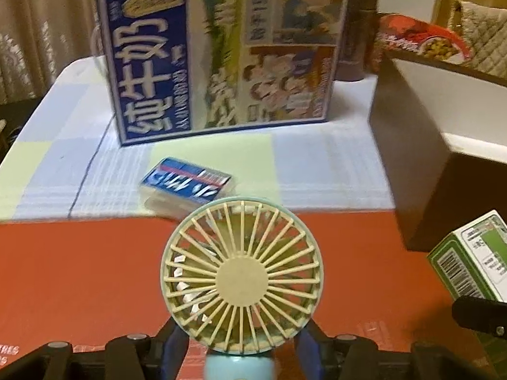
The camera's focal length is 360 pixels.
gripper opening for the fan ... 6 cm
depth to the fan ... 13 cm
lens-to-box located at (215, 41) distance ... 35 cm
d(the box located at (215, 41), the fan located at (242, 265)) ... 32 cm
